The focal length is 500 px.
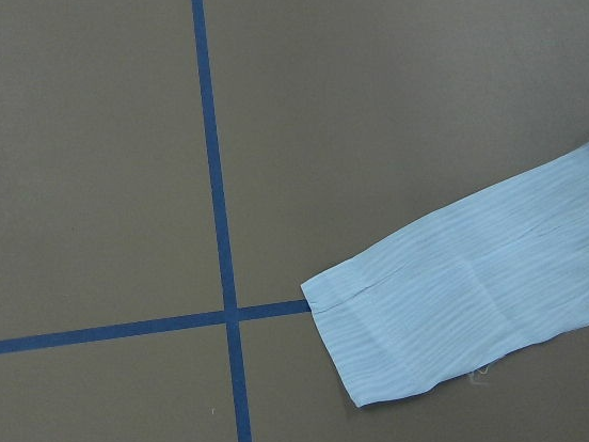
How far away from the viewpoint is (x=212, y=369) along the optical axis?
0.367m

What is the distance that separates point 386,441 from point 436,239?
0.159m

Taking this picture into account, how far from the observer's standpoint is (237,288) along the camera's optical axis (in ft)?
1.260

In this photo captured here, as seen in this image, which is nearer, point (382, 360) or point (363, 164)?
point (382, 360)

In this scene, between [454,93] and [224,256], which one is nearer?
[224,256]

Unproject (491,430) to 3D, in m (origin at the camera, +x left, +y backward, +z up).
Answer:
(-0.145, -0.366, -0.155)

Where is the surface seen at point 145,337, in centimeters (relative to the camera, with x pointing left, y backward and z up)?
(11.2, -37.0, -8.8)

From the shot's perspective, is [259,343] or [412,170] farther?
[412,170]

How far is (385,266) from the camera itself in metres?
0.394

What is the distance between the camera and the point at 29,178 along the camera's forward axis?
399 mm

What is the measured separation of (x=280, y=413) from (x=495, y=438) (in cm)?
16.0

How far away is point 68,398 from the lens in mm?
356

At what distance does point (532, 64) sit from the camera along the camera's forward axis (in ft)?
1.485

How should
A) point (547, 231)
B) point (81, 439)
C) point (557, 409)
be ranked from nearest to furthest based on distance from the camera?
point (81, 439)
point (557, 409)
point (547, 231)

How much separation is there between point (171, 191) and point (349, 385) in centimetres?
20.6

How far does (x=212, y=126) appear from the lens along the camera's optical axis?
0.419 m

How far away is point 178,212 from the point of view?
39.8 centimetres

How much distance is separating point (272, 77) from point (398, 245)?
7.12 inches

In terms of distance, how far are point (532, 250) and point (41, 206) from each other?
39.7 centimetres

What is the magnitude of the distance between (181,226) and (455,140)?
0.791 feet

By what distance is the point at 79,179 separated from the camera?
0.401 meters

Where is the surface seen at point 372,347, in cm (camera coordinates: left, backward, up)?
(-5.9, -37.5, -9.6)

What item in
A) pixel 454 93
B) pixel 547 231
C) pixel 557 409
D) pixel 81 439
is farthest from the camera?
pixel 454 93
